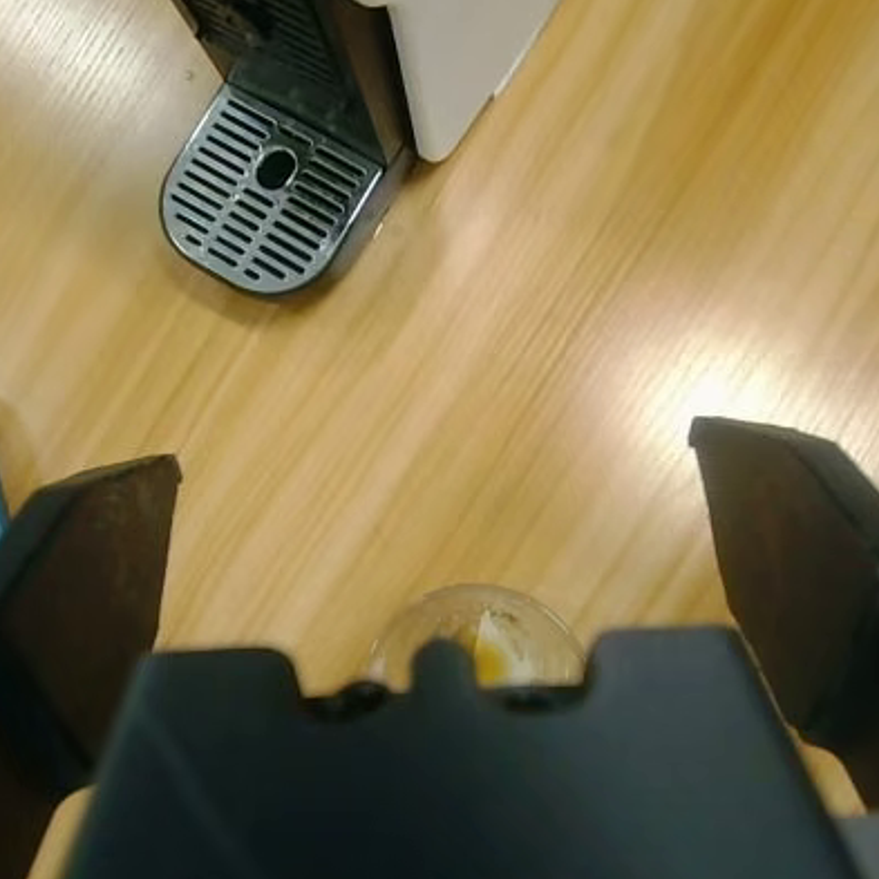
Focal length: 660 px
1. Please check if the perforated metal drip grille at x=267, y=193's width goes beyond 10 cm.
No.
